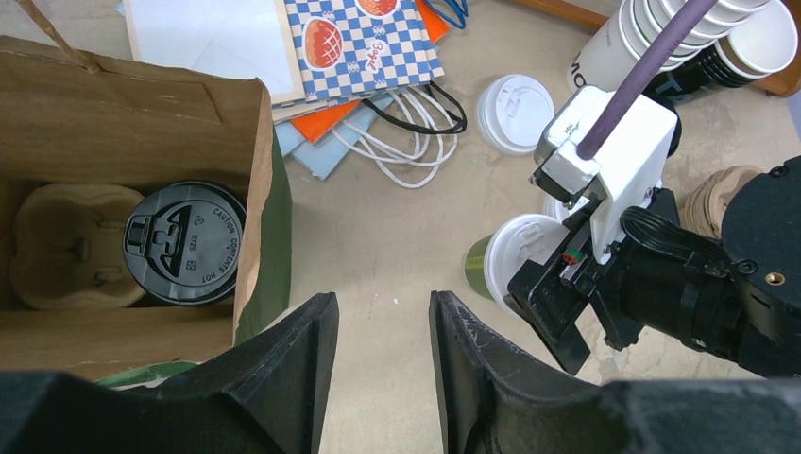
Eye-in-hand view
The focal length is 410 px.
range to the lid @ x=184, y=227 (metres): 0.27
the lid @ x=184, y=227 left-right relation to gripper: left
